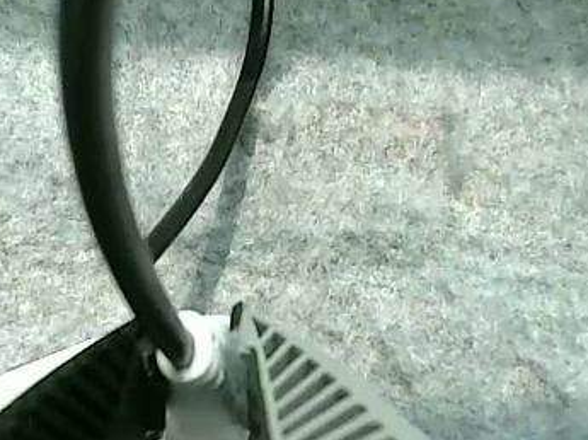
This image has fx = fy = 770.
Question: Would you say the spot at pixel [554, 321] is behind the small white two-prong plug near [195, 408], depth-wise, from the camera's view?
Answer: yes

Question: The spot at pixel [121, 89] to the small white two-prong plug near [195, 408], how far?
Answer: 8.4cm

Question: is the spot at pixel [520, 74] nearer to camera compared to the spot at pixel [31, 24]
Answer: no

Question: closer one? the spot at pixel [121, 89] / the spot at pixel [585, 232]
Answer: the spot at pixel [121, 89]

